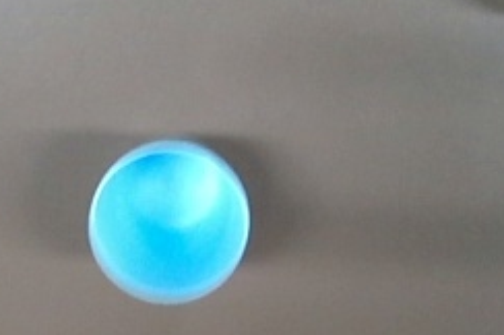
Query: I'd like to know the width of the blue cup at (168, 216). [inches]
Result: 3 inches
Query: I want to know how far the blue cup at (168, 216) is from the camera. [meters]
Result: 0.46 meters
